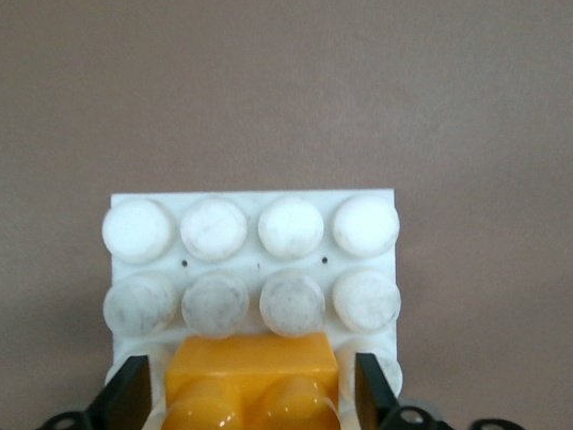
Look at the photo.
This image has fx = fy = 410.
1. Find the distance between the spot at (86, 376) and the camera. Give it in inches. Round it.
~7 in
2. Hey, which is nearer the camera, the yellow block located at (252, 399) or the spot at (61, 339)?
the yellow block located at (252, 399)
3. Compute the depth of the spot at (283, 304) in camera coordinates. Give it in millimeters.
~167 mm
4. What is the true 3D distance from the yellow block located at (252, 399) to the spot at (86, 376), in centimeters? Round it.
~9 cm
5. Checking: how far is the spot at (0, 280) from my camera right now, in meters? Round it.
~0.19 m
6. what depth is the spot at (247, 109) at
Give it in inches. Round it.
~8 in
